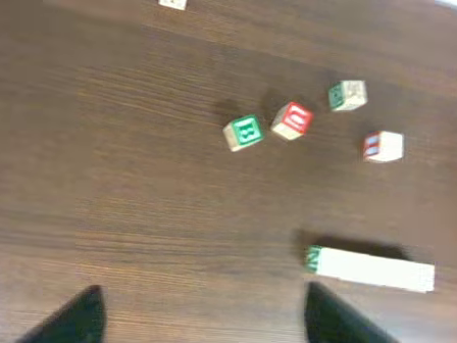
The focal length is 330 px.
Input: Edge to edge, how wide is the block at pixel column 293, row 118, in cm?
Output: 3.7 centimetres.
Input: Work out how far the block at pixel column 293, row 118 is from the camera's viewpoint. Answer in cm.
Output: 38.5 centimetres.
